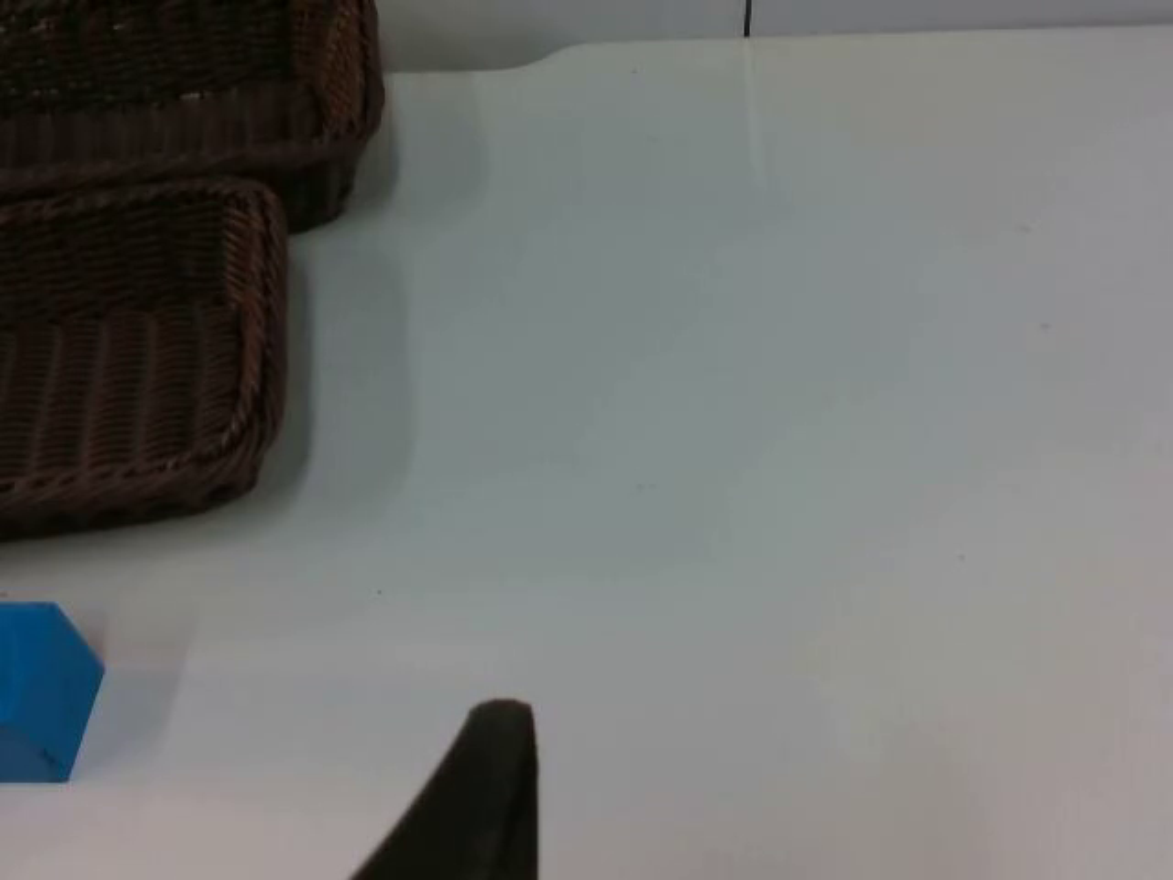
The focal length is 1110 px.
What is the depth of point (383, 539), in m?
0.48
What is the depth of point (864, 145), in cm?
64.6
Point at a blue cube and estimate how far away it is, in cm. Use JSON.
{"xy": [50, 673], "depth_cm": 40.4}
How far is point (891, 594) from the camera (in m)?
0.45
